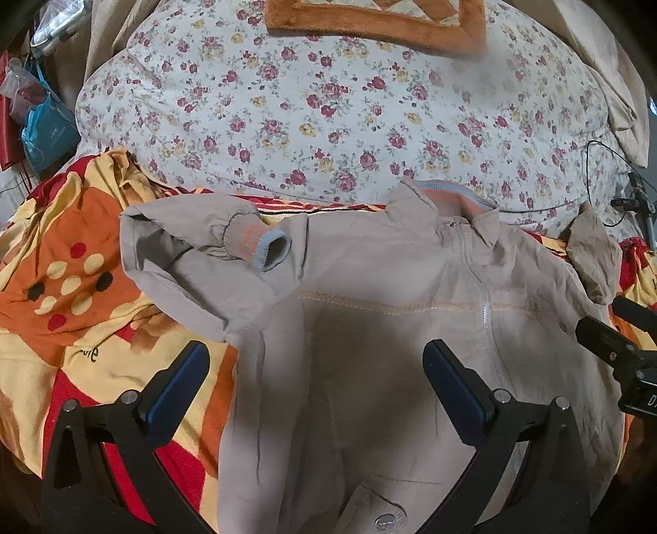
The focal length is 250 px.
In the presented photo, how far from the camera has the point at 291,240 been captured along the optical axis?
0.914 feet

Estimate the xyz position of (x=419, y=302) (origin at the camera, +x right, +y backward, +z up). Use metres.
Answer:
(0.097, -0.230, -0.031)

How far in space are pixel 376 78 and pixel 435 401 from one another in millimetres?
448

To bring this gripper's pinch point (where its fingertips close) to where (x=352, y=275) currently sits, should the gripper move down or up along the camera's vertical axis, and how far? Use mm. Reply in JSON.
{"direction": "up", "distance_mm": 30}

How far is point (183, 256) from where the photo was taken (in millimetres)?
286

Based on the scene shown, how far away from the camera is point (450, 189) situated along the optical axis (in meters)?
0.333

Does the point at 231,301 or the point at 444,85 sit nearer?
the point at 231,301

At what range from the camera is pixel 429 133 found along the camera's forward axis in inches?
13.32

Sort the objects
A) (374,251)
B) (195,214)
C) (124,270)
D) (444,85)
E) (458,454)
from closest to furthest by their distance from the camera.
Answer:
(458,454), (124,270), (195,214), (374,251), (444,85)

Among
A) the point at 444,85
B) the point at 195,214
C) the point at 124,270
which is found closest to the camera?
the point at 124,270

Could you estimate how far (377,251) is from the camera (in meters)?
0.275

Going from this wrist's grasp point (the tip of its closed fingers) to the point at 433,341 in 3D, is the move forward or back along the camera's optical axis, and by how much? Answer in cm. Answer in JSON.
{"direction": "back", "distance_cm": 3.0}

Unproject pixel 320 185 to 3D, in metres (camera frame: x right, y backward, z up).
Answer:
(0.003, -0.378, 0.131)

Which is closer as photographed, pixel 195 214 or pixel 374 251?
pixel 195 214

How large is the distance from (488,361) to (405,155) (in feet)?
1.022

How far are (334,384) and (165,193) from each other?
40.4 cm

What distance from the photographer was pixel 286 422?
14.4cm

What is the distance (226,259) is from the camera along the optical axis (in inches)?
10.29

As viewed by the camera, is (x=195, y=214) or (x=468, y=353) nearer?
(x=468, y=353)

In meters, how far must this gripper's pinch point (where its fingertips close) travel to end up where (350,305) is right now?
0.090

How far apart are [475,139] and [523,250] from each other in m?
0.205

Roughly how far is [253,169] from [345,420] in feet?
1.205

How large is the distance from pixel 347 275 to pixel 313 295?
4.5 centimetres

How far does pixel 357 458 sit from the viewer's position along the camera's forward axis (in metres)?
0.132

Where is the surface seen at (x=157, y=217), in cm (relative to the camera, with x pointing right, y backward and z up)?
(-17.1, -22.4, 5.6)

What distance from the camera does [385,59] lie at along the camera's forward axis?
30.4 cm

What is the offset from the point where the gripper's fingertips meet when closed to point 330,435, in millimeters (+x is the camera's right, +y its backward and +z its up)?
(8, -14, -77)
